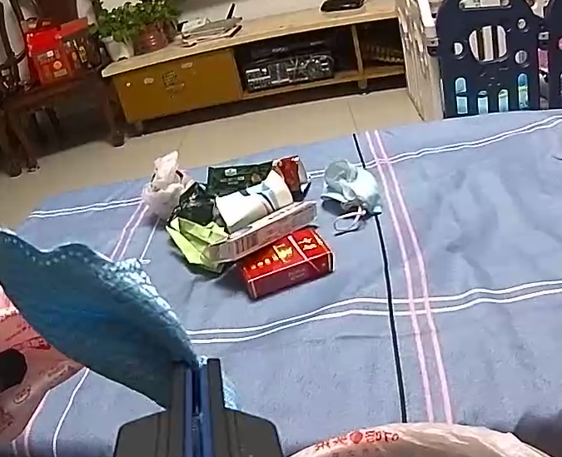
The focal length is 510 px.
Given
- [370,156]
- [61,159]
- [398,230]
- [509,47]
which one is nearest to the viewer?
[398,230]

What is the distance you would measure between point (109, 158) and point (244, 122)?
0.680 m

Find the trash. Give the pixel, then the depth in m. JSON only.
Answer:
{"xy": [260, 229], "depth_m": 0.529}

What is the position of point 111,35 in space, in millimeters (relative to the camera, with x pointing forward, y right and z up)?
(2360, -828, 987)

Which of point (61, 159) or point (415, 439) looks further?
point (61, 159)

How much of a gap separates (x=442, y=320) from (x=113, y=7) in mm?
2762

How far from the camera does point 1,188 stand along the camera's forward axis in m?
2.403

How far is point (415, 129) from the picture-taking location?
0.770 m

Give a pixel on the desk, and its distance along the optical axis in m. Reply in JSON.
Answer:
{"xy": [539, 306], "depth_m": 0.417}

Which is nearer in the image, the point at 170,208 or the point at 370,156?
the point at 170,208

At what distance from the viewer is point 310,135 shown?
7.000ft

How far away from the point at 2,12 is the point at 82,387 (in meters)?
2.997

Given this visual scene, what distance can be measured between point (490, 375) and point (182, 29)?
257.8 centimetres

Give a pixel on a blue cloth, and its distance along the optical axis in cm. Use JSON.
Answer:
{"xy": [90, 315], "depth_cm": 12.1}

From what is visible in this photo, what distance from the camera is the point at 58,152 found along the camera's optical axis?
266.9cm

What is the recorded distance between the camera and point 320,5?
2.571 metres

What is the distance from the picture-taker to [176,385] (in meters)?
0.113

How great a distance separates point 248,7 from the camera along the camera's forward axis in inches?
102.34

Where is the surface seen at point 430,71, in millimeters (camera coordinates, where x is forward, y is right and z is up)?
(1578, 501, 510)

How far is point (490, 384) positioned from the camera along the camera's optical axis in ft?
1.180
